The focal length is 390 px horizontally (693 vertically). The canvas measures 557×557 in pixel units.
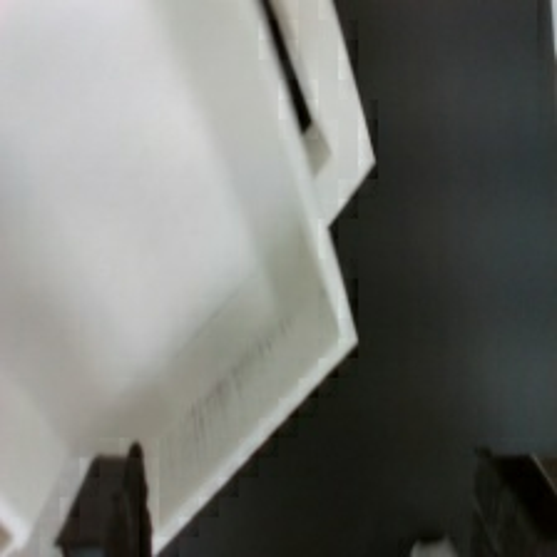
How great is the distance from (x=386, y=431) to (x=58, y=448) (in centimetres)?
26.8

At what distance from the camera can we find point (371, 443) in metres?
0.336

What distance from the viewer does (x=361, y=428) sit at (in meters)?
0.327

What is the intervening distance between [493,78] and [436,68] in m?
0.048

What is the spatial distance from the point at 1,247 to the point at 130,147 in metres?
0.038

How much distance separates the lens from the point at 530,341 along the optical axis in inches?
14.44

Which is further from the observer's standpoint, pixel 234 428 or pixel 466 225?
pixel 466 225

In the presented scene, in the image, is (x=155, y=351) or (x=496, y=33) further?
(x=496, y=33)

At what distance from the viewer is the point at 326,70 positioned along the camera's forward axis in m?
0.201

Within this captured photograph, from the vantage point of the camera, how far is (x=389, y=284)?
291mm

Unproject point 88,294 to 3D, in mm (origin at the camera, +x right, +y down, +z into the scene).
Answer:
(-60, 4, 122)

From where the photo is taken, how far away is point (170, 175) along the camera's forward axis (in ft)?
0.393

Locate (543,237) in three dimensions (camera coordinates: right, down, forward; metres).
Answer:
(0.219, -0.017, 0.331)

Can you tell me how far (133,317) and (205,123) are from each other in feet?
0.142

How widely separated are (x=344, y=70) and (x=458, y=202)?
136 millimetres

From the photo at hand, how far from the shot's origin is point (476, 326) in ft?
1.103

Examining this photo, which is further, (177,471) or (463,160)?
(463,160)

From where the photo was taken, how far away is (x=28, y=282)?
0.114m

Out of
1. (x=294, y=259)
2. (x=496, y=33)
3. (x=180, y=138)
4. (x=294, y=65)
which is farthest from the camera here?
(x=496, y=33)

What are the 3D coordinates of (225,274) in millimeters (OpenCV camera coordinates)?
(-20, 0, 135)

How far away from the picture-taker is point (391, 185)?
0.872ft

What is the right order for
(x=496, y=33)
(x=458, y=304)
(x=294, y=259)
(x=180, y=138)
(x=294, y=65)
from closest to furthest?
(x=180, y=138)
(x=294, y=259)
(x=294, y=65)
(x=496, y=33)
(x=458, y=304)

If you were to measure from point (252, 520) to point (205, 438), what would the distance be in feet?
0.658
